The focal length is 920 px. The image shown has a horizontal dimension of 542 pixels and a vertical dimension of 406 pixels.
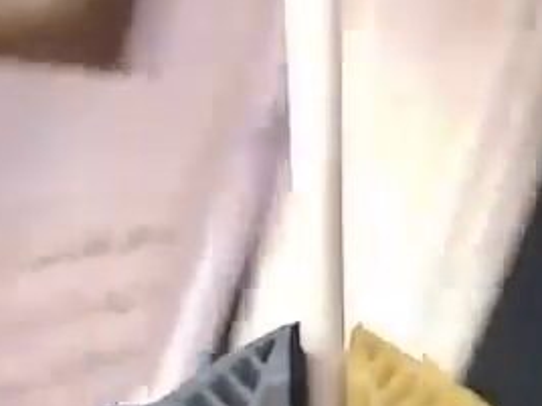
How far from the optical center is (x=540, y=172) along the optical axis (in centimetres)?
20.7

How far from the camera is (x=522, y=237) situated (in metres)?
0.209

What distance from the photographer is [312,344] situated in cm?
12.6

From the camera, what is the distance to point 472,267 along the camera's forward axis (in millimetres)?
215

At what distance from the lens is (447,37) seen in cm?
21.7

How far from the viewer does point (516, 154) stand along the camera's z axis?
0.210 meters

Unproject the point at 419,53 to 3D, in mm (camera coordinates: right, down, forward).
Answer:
(36, -36, 221)

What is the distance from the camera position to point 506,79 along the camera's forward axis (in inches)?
8.29

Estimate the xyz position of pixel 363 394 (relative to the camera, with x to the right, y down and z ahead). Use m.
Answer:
(0.012, 0.026, 0.122)

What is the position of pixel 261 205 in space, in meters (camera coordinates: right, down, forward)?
(-0.002, 0.001, 0.236)

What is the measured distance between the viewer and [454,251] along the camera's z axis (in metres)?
0.217

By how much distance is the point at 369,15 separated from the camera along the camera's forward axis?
227 mm
